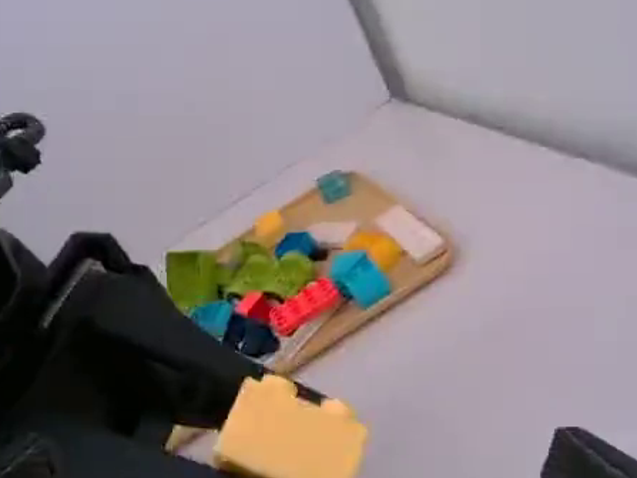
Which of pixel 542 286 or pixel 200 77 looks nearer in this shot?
pixel 542 286

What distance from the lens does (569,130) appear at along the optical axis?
570mm

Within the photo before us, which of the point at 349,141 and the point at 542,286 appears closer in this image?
the point at 542,286

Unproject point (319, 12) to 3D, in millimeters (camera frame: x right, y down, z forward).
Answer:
(2, -312, 778)

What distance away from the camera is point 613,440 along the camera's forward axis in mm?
318

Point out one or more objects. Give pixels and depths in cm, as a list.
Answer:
- yellow block (291,441): 12.7 cm
- wooden tray (374,203): 63.9 cm

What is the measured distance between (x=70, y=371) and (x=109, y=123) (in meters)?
0.64

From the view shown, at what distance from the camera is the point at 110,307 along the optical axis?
16.2cm

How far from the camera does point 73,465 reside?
0.13 meters

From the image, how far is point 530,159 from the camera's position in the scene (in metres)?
0.57

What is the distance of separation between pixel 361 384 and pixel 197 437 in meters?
0.15

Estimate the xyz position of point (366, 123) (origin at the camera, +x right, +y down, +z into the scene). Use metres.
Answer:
(0.071, -0.171, 0.838)

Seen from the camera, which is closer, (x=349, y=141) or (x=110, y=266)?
(x=110, y=266)

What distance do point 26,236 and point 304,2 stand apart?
1.616ft

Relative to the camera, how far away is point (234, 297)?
0.57 metres

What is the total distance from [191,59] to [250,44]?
0.267 feet

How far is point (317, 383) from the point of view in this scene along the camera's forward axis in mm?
459

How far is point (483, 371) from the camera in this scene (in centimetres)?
39.5
